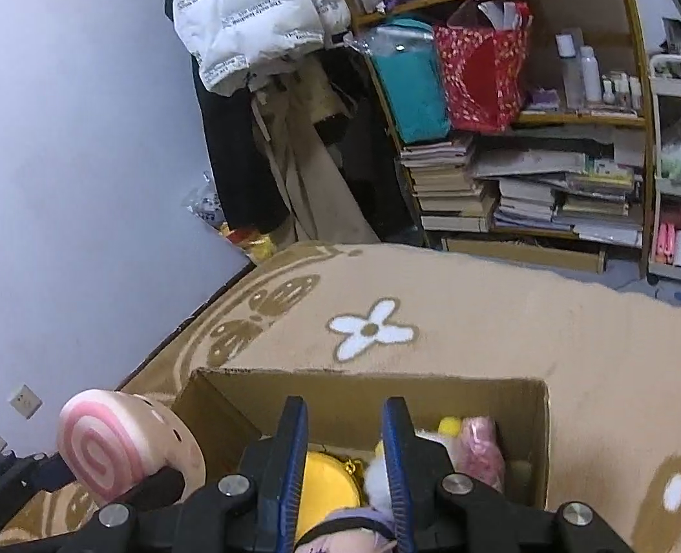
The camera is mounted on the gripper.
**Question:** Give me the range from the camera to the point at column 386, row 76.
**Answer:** About 0.902 m

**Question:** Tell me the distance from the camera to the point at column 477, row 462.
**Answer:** About 0.174 m

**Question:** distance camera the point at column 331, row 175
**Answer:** About 1.154 m

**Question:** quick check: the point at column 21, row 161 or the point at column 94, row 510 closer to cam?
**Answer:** The point at column 94, row 510

